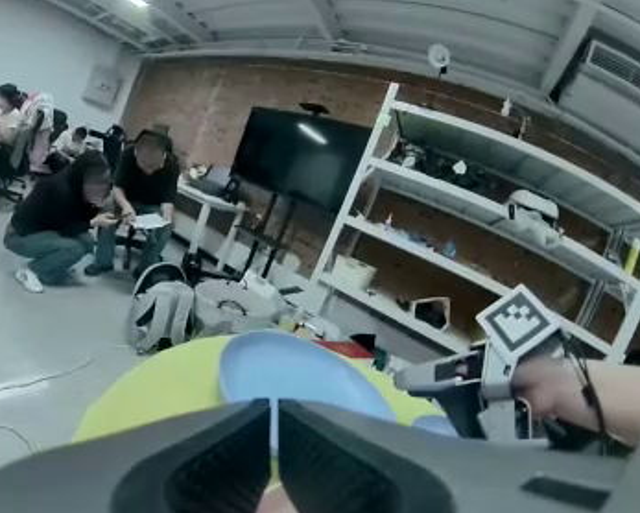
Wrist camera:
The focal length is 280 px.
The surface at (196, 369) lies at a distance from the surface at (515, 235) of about 2.27m.
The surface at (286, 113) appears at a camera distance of 2.18m.
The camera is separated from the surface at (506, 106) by 1.50m.
